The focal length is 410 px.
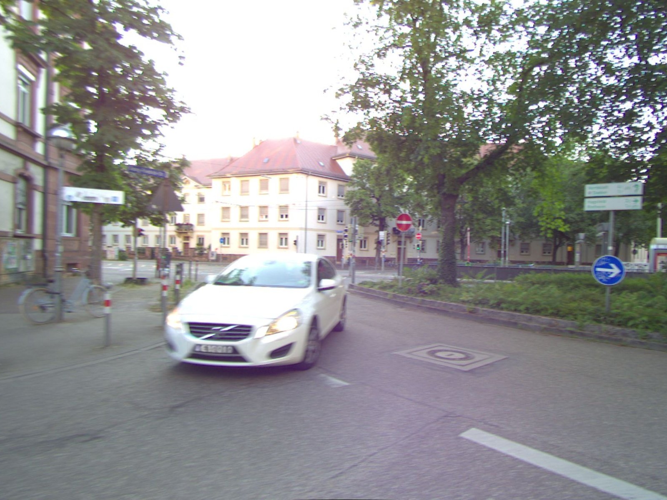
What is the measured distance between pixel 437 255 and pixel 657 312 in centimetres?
753

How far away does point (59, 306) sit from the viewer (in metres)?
8.04

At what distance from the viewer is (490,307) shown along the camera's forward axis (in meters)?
9.90

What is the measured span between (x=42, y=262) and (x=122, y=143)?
11.7m

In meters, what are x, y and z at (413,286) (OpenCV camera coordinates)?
(2.53, 1.10, 12.95)

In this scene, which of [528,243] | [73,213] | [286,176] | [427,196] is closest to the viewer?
[427,196]

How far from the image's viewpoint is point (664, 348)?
692 centimetres

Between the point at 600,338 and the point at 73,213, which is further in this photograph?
the point at 73,213

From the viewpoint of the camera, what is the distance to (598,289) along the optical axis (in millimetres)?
10724

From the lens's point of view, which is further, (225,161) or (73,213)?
(225,161)

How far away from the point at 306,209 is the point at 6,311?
38.9 m

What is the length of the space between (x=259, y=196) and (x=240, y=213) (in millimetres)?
3265

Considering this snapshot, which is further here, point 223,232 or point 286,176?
point 223,232

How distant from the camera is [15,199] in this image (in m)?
15.5

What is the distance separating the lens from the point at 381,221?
1953 inches

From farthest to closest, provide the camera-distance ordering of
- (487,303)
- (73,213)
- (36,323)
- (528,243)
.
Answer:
(528,243) → (73,213) → (487,303) → (36,323)

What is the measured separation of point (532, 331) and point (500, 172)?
30.0ft

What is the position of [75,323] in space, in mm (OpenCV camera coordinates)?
(-4662, 1285, 7556)

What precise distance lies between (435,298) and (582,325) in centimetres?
402

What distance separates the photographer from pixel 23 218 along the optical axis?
16.1 metres

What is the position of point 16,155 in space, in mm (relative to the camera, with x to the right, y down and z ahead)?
(-11343, -3253, 15125)

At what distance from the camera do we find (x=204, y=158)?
64273mm

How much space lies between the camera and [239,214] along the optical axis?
49.3m
